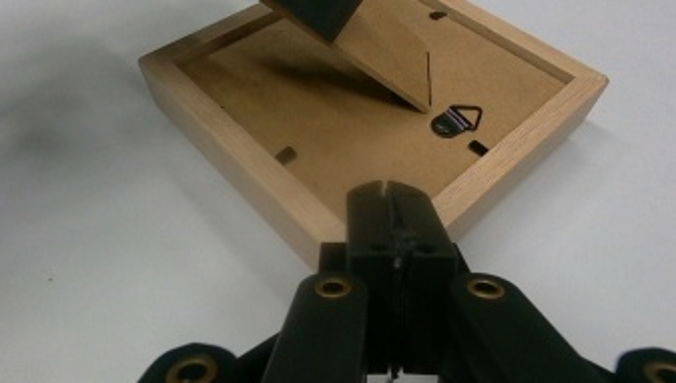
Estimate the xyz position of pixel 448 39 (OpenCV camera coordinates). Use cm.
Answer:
(4.4, -6.0, 17.2)

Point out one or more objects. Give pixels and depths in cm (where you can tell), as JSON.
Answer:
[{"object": "small metal hanger", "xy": [456, 121]}, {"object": "fold-out stand", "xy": [388, 55], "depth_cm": 13.9}]

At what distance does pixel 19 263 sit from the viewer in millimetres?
143

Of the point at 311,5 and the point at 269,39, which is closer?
the point at 311,5

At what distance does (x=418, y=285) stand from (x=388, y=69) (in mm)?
82

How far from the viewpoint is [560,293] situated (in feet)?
0.45

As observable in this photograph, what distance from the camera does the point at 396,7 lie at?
18.5cm

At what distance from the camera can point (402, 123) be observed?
138 millimetres

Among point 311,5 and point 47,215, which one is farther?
point 47,215

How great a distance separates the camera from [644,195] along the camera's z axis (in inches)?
6.37

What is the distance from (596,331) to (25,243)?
18.8 cm

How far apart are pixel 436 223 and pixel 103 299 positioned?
0.364 ft

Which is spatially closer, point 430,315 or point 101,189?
point 430,315

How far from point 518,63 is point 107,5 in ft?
0.68

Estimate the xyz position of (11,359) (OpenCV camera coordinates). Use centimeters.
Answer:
(-9.5, 4.9, 12.5)

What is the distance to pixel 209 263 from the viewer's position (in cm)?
14.4

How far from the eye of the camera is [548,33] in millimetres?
221

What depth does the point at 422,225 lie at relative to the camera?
80mm
